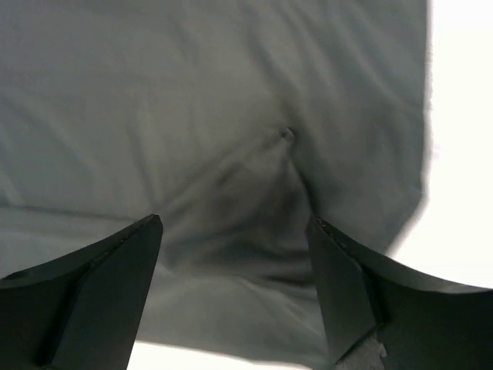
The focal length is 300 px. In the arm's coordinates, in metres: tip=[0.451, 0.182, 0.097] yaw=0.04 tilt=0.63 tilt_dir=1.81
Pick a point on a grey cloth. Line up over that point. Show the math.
Grey cloth: pixel (132, 100)
Spot straight below the gripper: (254, 183)
Offset right in the picture ≈ -0.089 m
Offset up in the picture ≈ 0.060 m
Picture right, in the arm's axes = (cos(yaw), sin(yaw)) = (cos(0.04), sin(0.04)) = (0.999, 0.040)
Picture up, in the arm's axes = (-sin(yaw), cos(yaw)) = (-0.040, 0.999)
Move = offset right · picture right + offset up · picture up = -0.089 · (0.999, 0.040) + 0.060 · (-0.040, 0.999) = (-0.091, 0.056) m
Goal = tip + move = (0.451, 0.182) + (-0.091, 0.056) = (0.360, 0.238) m
Distance to move = √((-0.091)² + 0.056²) = 0.107 m
Already lined up (within 0.02 m)? 0.107 ≥ 0.02, so no
